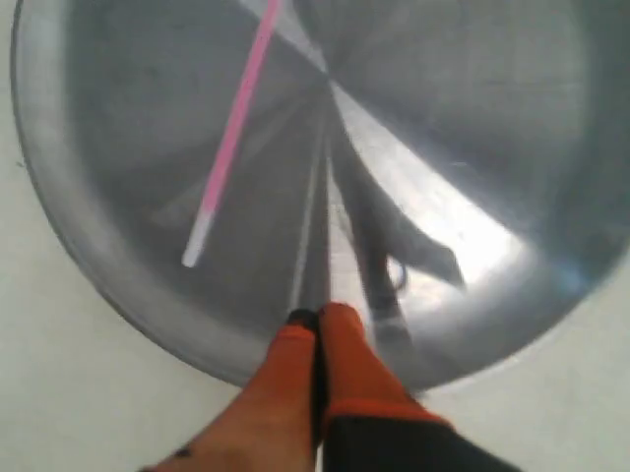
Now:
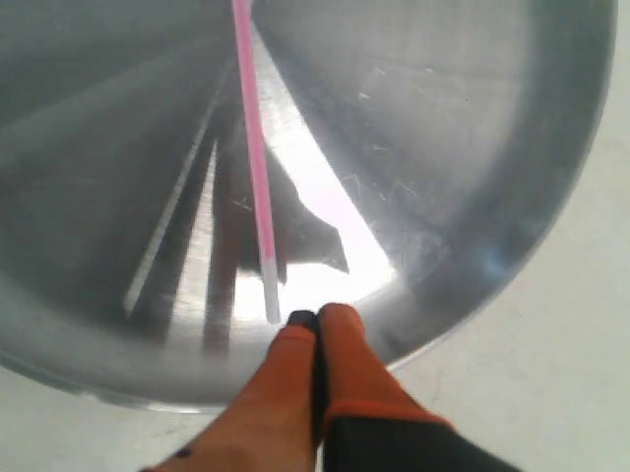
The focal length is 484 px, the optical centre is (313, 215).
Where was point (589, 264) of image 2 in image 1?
out of view
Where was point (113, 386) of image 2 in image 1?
hidden
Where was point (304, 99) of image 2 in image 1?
[388, 127]
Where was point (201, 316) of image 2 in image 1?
hidden
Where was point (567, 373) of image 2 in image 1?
out of view
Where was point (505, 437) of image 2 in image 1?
out of view
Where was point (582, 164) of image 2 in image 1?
out of view
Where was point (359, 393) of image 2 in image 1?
on the gripper
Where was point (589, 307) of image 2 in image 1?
out of view
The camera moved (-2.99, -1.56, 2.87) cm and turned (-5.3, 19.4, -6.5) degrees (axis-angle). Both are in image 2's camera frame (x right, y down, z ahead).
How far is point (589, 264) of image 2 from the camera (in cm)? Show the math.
Same point in image 1: out of view, so can't triangulate
Depth by eye ≈ 21.8 cm
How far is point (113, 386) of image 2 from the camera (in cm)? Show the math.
Same point in image 1: hidden, so can't triangulate
Depth by eye ≈ 16.0 cm
